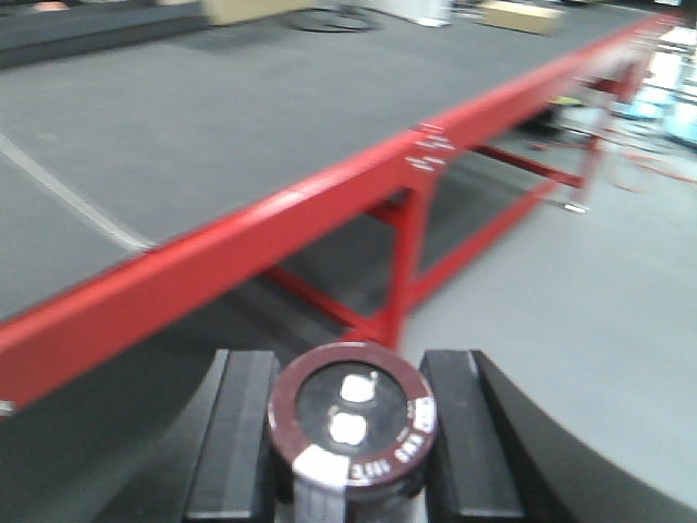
I want to know how far the maroon-rimmed cylinder at x=351, y=420 is from the camera. ~0.10 m
What distance separates point x=301, y=63 from the camera? ~1.34 m
Find the depth of point x=476, y=33. ~1.59 m
How far is point x=596, y=438 from where the picture was taken? ~1.33 m
What is the range offset of point x=473, y=111 behind point x=44, y=270? ~0.47 m
